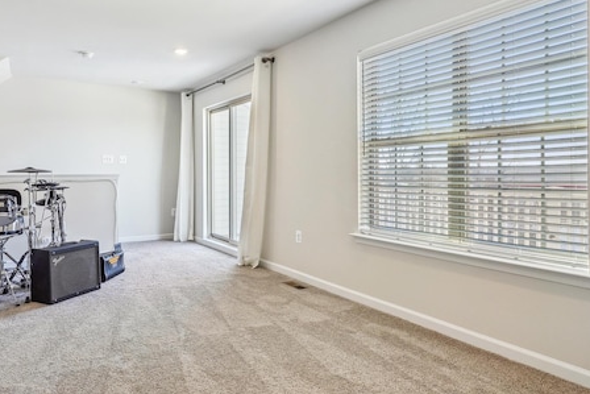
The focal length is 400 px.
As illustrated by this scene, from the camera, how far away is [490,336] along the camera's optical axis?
2525 mm

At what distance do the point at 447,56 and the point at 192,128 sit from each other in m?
4.21

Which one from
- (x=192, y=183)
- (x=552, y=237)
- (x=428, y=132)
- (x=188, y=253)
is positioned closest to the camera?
(x=552, y=237)

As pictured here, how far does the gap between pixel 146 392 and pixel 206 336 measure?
0.69 metres

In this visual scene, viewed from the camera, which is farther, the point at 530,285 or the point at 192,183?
the point at 192,183

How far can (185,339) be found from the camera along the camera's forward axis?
250cm

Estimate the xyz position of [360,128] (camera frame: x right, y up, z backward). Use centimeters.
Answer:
(51, 56, -331)

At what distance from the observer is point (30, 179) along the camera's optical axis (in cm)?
376

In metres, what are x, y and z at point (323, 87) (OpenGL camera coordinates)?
(0.24, 0.99, -3.63)

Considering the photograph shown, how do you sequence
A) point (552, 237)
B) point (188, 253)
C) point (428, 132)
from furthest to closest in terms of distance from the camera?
point (188, 253) > point (428, 132) > point (552, 237)

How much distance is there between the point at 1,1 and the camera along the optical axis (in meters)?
2.72

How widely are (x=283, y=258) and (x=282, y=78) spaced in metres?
1.89

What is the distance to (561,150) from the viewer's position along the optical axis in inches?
86.9

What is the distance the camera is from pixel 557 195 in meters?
2.24

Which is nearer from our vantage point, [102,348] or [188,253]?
[102,348]

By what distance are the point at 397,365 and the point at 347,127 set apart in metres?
1.87

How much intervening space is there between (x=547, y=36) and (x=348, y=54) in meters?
1.47

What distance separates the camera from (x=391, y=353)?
8.00 ft

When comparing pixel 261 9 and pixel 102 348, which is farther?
pixel 261 9

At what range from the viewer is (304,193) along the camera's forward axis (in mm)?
3919

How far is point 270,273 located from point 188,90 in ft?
10.9

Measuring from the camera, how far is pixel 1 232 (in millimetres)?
3039

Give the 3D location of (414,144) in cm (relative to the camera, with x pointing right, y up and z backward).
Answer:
(82, 38, -293)
